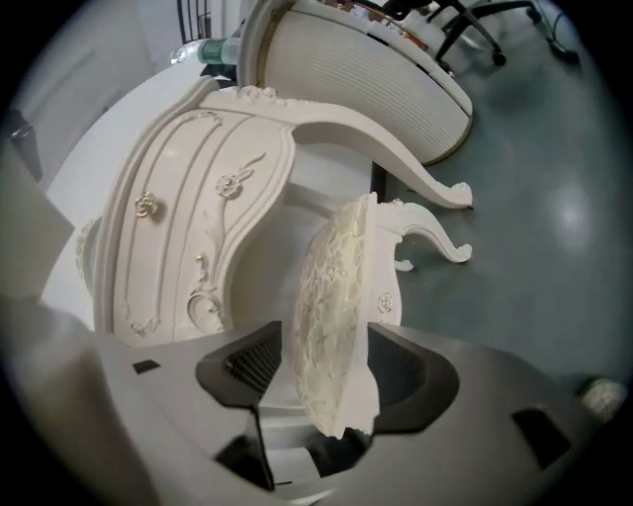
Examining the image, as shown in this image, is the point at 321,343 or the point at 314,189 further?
the point at 314,189

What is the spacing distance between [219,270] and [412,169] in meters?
0.404

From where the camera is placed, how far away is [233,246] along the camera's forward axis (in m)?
0.154

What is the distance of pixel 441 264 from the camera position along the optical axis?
415mm

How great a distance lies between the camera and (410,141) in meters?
0.436

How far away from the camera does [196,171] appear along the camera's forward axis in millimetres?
138

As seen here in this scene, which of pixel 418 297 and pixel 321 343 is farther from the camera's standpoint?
pixel 418 297

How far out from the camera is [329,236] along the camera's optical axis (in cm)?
21.9

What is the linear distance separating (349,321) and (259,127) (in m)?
0.295

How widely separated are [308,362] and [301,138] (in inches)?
15.20

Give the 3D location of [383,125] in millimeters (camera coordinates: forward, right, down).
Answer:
(414, 225, -457)

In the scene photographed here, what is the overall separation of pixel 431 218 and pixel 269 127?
12.80 inches

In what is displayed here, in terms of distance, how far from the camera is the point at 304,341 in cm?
22.8

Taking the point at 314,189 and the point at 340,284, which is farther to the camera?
the point at 314,189

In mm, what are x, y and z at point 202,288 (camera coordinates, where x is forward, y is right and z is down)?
(139, -131, 39)

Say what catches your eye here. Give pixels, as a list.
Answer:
- ribbed white cabinet (366, 70)

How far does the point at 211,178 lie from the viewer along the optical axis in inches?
5.64

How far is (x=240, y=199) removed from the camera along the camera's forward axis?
0.504 feet
